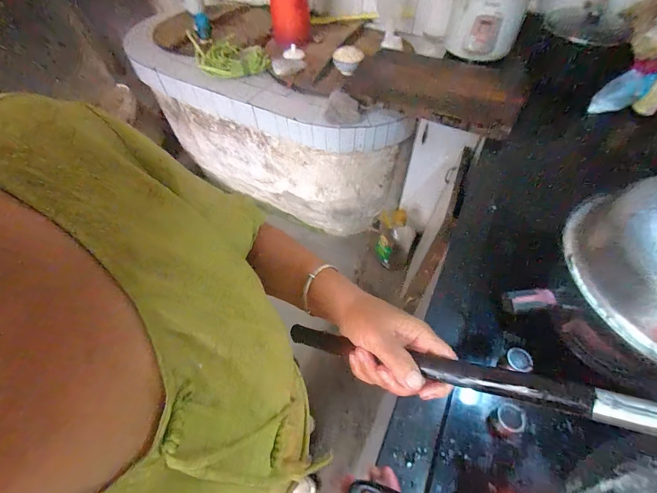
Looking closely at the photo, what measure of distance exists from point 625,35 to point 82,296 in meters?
1.372

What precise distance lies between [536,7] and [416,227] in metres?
0.878

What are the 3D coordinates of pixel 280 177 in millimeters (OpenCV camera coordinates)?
(-225, -325, 1475)

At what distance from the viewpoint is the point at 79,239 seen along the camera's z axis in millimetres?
178

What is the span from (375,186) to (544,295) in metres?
1.025

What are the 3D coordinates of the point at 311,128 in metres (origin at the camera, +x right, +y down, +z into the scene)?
(-0.058, -0.413, 1.097)

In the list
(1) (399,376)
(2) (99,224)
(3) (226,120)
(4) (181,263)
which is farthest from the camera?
(3) (226,120)

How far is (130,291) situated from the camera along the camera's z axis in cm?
18.8

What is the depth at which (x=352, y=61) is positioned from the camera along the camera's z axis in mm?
1169

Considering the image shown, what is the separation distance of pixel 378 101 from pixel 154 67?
0.969 m

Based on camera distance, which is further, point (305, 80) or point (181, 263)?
point (305, 80)

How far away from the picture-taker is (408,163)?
1.246 m

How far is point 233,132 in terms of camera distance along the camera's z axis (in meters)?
1.412

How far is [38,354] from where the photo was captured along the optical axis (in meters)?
0.159

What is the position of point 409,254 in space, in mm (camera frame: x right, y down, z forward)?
(373, 34, 1445)

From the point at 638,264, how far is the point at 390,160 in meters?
0.954

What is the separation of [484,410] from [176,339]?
1.582ft

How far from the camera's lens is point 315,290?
0.337m

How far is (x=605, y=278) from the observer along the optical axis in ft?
1.415

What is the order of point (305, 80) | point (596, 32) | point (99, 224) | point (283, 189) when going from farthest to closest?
point (283, 189)
point (305, 80)
point (596, 32)
point (99, 224)

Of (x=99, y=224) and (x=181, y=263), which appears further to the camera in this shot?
(x=181, y=263)

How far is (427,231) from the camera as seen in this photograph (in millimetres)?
1445

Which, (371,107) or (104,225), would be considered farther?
(371,107)
